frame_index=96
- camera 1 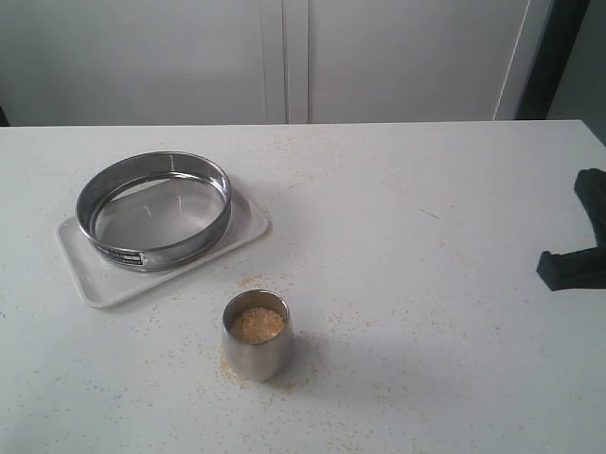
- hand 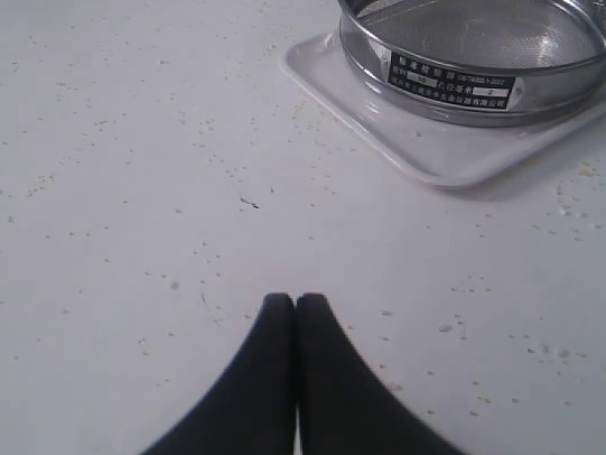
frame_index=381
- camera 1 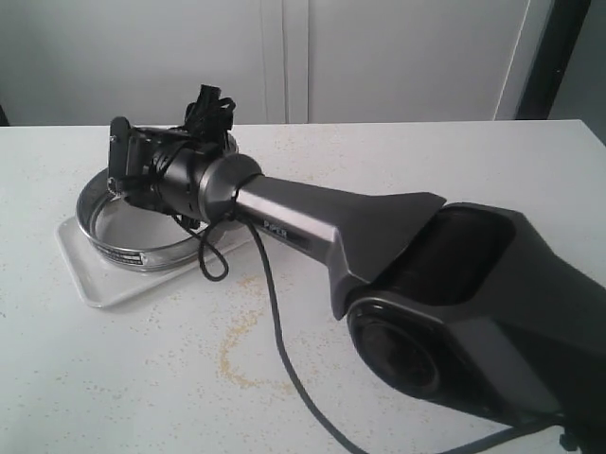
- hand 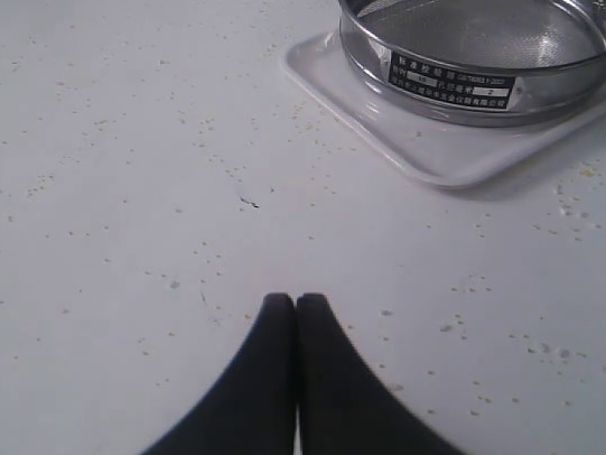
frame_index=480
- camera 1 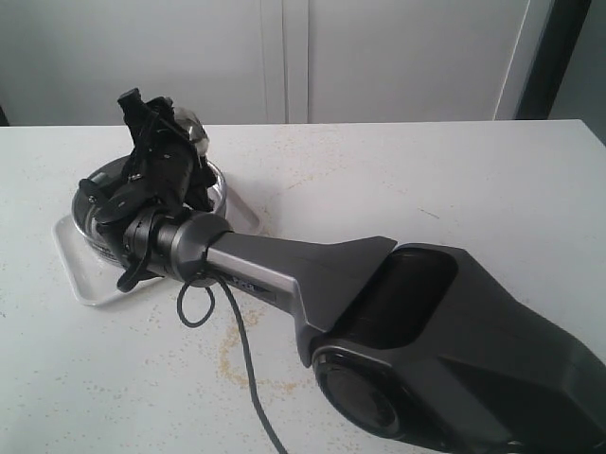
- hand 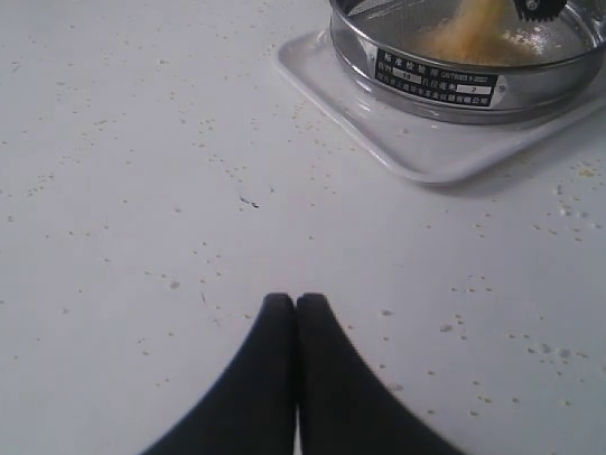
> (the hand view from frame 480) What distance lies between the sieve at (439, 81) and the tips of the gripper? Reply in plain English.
Close to 254 mm.
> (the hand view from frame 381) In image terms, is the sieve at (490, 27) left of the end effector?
no
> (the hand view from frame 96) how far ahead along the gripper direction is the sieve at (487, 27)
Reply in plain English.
345 mm from the fingertips.
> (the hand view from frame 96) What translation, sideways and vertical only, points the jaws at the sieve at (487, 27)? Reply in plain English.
Jog 154 mm right and 37 mm up.
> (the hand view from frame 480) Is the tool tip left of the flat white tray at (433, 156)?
yes
